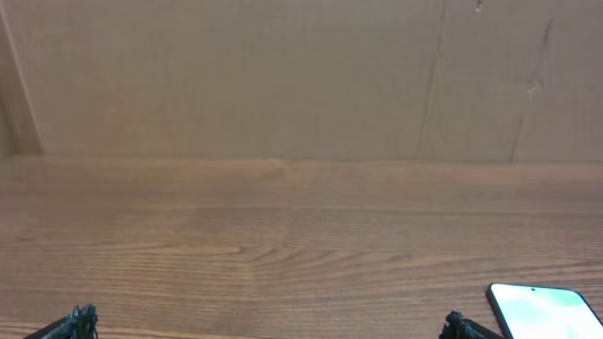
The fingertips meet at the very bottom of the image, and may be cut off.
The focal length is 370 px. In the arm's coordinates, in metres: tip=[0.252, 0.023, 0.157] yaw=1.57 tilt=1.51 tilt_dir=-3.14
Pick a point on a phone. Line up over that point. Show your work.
Phone: at (549, 322)
Where the gripper would land: below the image
Error right in the image ≈ 0.224 m
Error up in the image ≈ 0.144 m
Image right, in the arm's axes = (cos(yaw), sin(yaw)) = (cos(1.57), sin(1.57)) = (0.001, 1.000)
Image up, in the arm's axes = (-sin(yaw), cos(yaw)) = (-1.000, 0.001)
Move = error right × image right + error up × image up = 0.224 × (0.001, 1.000) + 0.144 × (-1.000, 0.001) = (-0.144, 0.224) m
New position = tip + move = (0.252, 0.023) + (-0.144, 0.224) = (0.108, 0.247) m
Distance to move = √((-0.144)² + 0.224²) = 0.266 m
Lined up before the move (within 0.02 m)? 0.266 ≥ 0.02, so no
